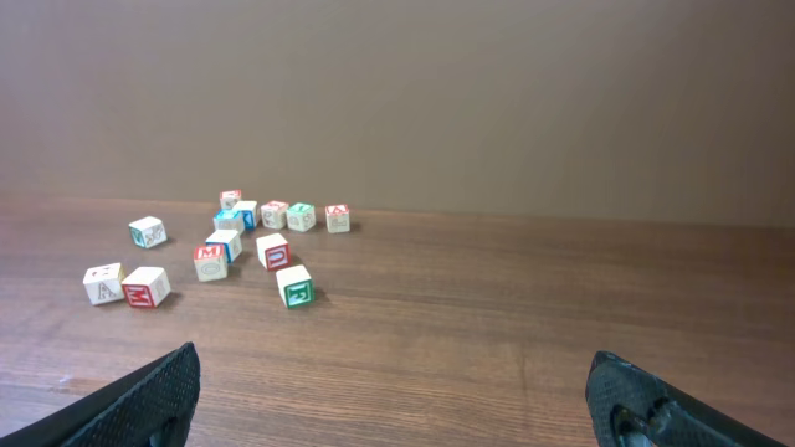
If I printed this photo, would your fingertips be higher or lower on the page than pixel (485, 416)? Higher
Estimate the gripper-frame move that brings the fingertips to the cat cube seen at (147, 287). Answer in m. 0.252 left, 0.157 down, 0.268 forward
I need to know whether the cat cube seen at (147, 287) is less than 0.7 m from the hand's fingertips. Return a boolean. True
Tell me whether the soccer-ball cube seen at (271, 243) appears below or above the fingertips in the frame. Above
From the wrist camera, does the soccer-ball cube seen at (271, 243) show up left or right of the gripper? left
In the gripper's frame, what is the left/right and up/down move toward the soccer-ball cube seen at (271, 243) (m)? 0.148 left, 0.151 down
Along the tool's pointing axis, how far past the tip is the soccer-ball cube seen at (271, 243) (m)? 0.352
